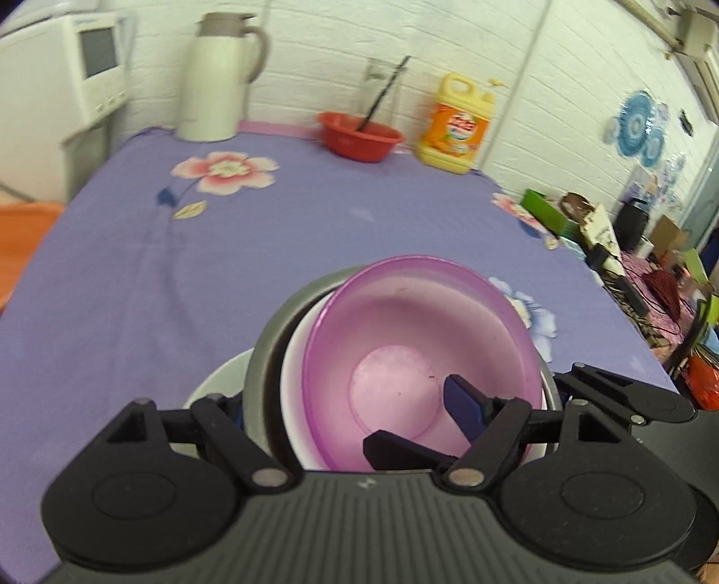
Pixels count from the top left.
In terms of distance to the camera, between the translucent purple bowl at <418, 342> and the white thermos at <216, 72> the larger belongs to the white thermos.
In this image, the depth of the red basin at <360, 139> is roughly fifty-six centimetres.
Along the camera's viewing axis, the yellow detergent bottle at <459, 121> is sixty-six centimetres out.
